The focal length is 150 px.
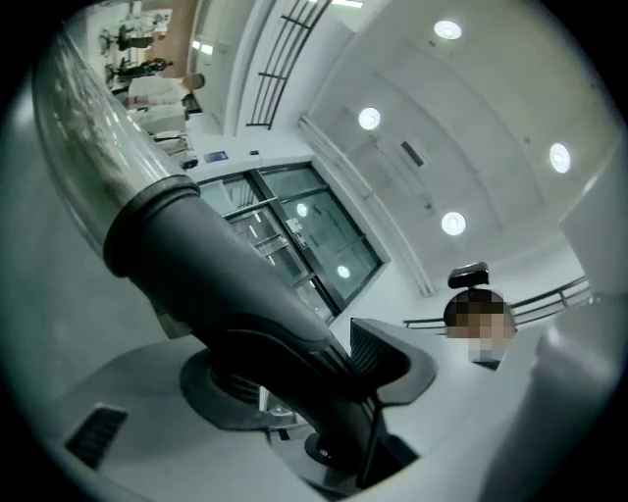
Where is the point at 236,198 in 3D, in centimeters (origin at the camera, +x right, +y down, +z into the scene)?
(-154.9, -100.1, 275.3)

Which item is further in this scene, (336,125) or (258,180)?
(336,125)

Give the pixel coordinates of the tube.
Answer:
(88, 128)

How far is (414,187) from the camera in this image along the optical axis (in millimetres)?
3162

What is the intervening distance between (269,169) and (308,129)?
1902 millimetres

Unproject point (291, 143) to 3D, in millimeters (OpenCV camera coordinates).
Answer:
(-573, -2832, 3535)

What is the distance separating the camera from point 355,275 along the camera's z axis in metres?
3.372

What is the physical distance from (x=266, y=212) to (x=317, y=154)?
2.469m

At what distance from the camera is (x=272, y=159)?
306.2 cm

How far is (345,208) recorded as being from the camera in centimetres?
389.8

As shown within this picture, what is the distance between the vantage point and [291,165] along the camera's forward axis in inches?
143.41

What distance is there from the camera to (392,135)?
9.468 ft

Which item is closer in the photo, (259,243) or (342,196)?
(259,243)

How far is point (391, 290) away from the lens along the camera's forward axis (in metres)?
3.165

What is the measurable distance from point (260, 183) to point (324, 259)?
211.2cm

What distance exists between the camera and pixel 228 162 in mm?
2462

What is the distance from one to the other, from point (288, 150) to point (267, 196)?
1568 millimetres

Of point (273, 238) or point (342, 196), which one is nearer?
point (273, 238)
